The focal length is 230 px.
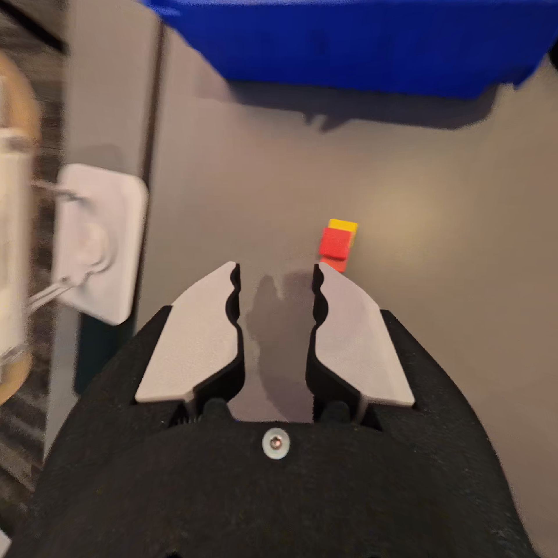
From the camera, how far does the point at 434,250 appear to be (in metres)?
0.23

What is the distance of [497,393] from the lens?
228 millimetres

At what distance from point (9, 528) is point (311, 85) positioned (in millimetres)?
3726

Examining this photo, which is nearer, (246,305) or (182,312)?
(182,312)

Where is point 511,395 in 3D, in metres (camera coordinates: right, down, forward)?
(0.223, 0.112, 0.225)

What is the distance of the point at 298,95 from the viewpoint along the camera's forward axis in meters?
0.26

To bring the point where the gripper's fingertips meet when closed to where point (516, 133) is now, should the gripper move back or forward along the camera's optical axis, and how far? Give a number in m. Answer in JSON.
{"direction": "forward", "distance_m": 0.061}

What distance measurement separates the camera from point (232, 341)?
78 millimetres

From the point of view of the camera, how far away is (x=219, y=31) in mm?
197

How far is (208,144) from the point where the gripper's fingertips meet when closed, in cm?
23.5

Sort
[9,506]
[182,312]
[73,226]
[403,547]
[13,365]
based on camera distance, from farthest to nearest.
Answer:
[9,506], [73,226], [13,365], [182,312], [403,547]

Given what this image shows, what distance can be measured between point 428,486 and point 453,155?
271 millimetres

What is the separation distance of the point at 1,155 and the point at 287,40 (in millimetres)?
252

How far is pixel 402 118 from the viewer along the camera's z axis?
9.02 inches

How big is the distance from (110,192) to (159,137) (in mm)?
112

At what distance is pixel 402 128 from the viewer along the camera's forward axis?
230 mm

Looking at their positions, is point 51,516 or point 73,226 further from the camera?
point 73,226

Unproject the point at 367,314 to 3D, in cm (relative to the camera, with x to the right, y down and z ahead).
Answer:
(3.4, 1.4, 9.1)

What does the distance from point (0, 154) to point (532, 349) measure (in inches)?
19.39

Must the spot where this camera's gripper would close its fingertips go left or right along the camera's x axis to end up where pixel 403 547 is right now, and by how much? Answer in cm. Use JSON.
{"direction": "right", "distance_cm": 2.1}

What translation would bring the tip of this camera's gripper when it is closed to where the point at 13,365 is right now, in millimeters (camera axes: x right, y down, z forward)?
(-267, 95, 92)

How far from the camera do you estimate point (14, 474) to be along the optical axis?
1.90m

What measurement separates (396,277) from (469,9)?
0.620 ft

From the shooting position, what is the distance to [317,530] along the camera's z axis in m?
0.04

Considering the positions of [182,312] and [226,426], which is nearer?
[226,426]

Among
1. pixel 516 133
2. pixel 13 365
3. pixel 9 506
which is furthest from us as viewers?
pixel 9 506

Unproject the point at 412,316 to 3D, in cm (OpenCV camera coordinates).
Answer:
(13.9, 3.9, 24.4)
